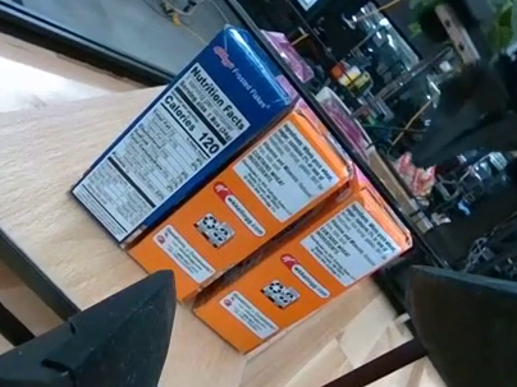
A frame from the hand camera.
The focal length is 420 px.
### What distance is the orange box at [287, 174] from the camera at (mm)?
I'd estimate 185 mm.

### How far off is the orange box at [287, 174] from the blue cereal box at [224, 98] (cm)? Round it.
Estimated: 4 cm.

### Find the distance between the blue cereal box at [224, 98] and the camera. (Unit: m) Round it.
It's roughly 0.18 m from the lens.

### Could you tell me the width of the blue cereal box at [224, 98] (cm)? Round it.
Maybe 4 cm.

